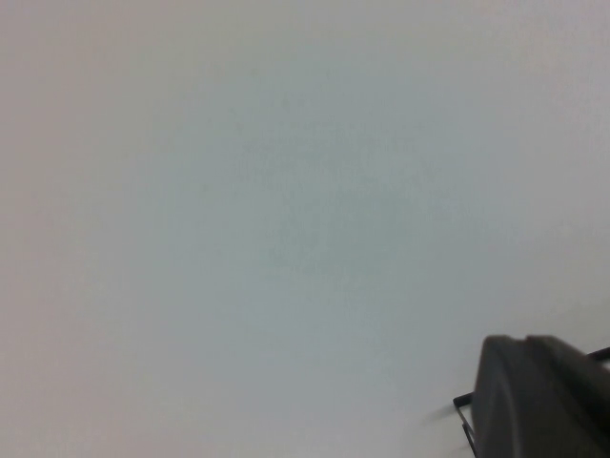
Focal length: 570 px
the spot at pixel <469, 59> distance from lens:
51.0cm
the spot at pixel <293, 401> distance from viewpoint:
61.6cm
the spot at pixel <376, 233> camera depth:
55.8cm
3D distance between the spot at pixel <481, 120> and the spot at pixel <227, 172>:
23.8cm
